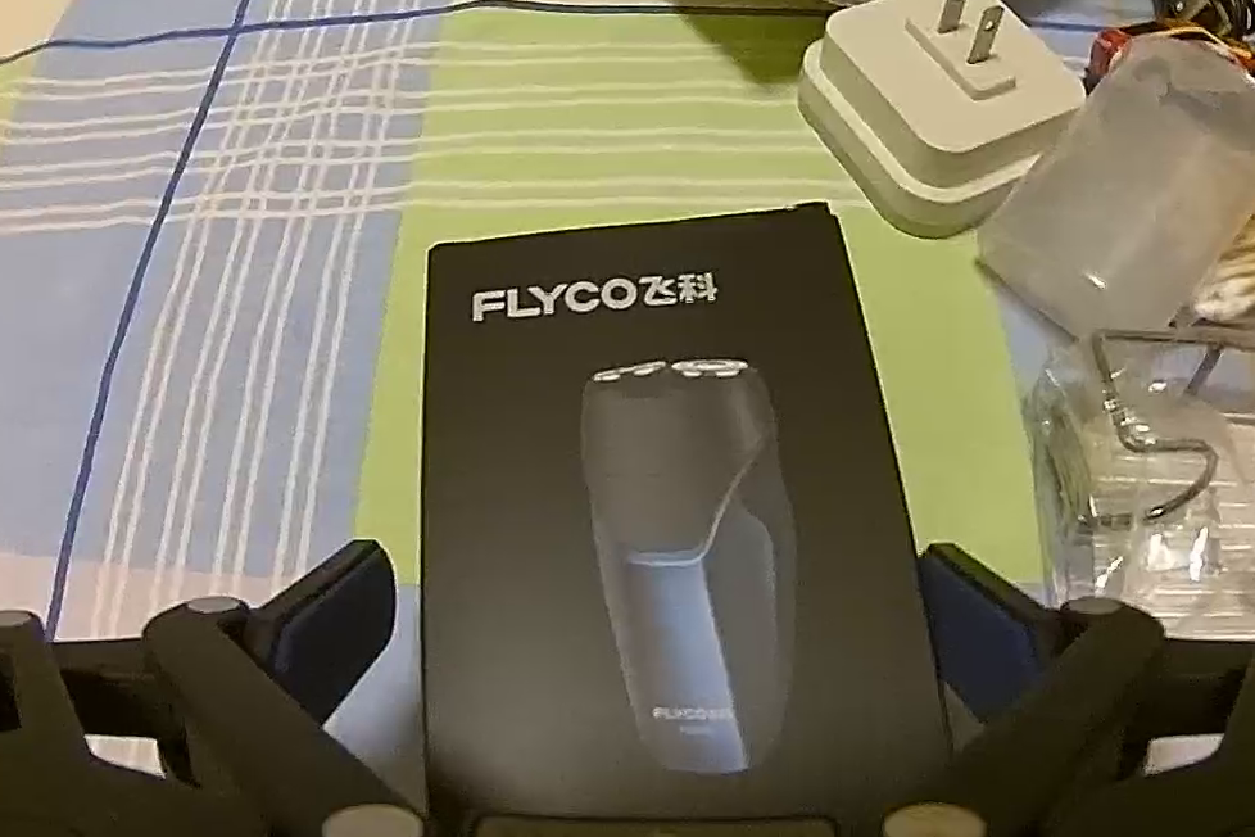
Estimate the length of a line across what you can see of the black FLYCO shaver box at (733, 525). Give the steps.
Actual size ≈ 7.1 cm
Edges: (422, 558), (904, 507)
Apparent size = √((904 - 422)² + (558 - 507)²) = 485 px
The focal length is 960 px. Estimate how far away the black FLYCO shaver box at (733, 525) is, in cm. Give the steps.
Depth = focal length · actual size / apparent size = 960 · 7.1 / 485 = 14.1 cm
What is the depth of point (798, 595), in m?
0.130
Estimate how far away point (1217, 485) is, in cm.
17.9
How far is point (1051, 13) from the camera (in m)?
0.277
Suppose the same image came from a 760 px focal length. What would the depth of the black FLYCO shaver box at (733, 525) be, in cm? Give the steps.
Depth = focal length · actual size / apparent size = 760 · 7.1 / 485 = 11.1 cm
